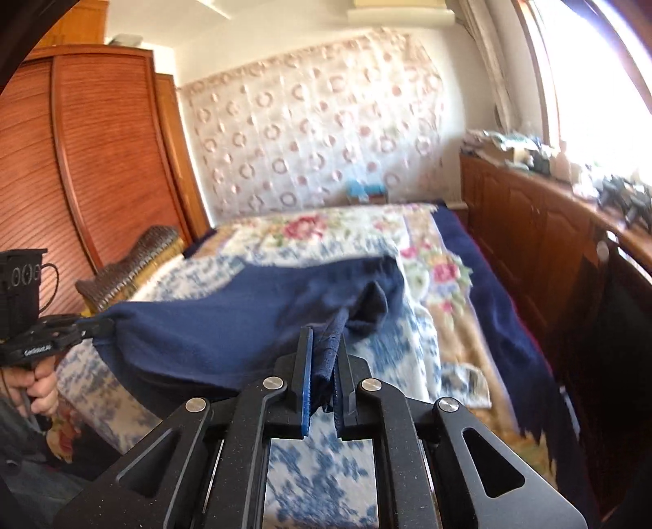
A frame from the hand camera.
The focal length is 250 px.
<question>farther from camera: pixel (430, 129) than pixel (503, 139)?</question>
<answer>yes</answer>
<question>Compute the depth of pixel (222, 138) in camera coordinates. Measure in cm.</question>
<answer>197.0 cm</answer>
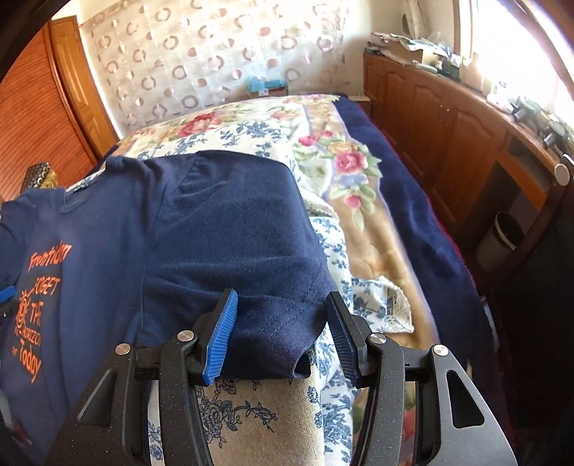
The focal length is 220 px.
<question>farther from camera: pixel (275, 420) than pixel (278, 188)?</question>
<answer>no</answer>
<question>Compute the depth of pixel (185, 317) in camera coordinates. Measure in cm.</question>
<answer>11.3 cm</answer>
